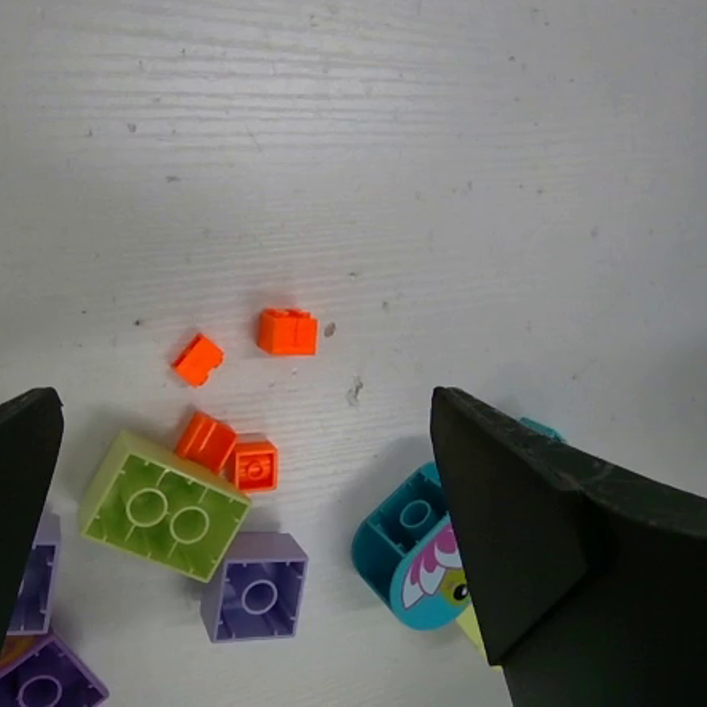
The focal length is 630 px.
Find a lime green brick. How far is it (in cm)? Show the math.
Pixel: (166, 505)
Endpoints: (93, 476), (232, 541)
Size in the image = sqrt((232 - 93)^2 + (541 - 476)^2) = 153 px
True size: about 5.1 cm
Depth = focal length * true size / size in the image = 630 * 5.1 / 153 = 21.0 cm
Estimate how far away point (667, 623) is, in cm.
6.2
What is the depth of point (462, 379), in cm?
25.7
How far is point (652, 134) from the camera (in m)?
0.268
